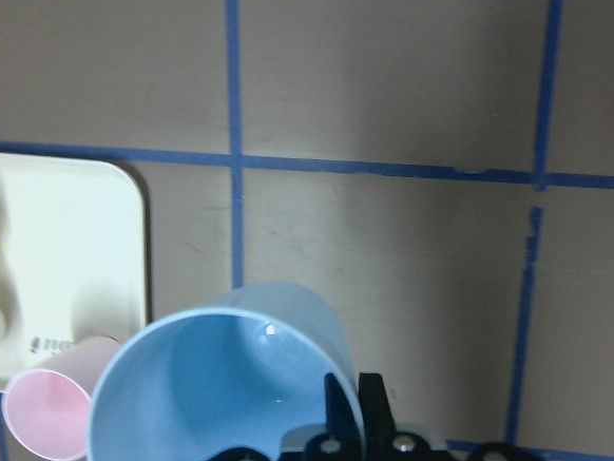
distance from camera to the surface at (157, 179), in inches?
16.2
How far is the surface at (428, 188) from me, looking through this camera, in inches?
15.3
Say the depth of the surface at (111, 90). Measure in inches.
15.7
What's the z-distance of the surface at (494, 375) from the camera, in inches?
16.3
